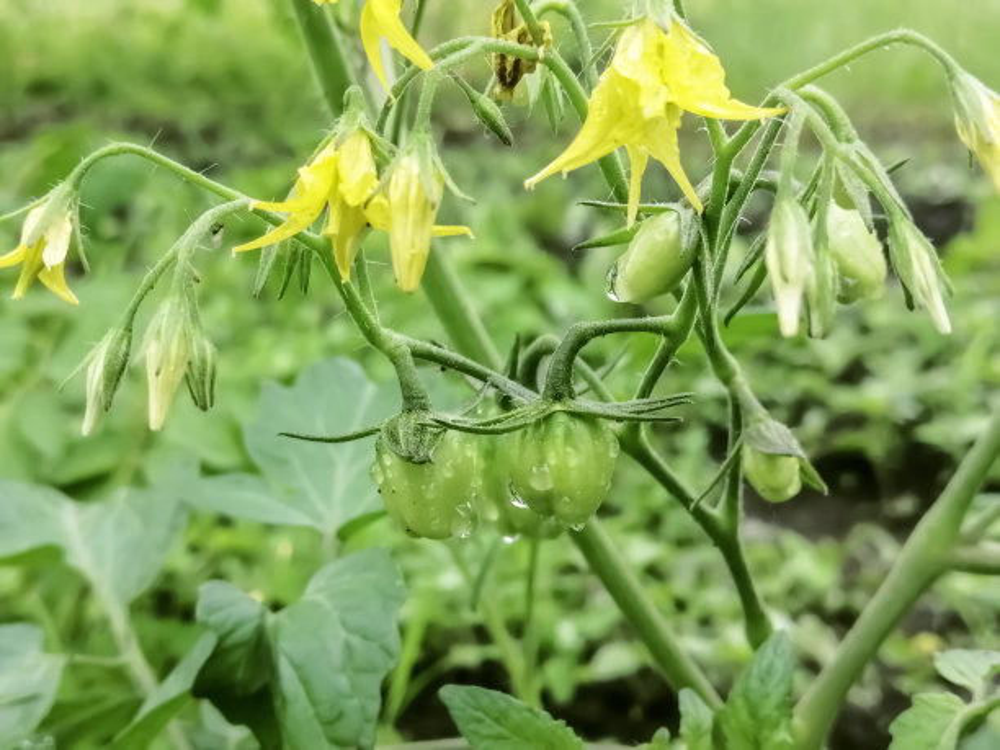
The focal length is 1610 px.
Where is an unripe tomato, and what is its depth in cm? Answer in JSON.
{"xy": [564, 466], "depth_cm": 20.4}
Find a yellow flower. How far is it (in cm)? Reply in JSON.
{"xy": [652, 103], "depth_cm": 18.8}
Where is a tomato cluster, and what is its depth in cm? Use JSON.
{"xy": [500, 477], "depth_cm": 22.5}
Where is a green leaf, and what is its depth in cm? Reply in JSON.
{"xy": [304, 463], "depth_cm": 30.1}
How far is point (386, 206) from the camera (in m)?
0.20
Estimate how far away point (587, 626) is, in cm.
40.7
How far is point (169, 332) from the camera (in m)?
0.21
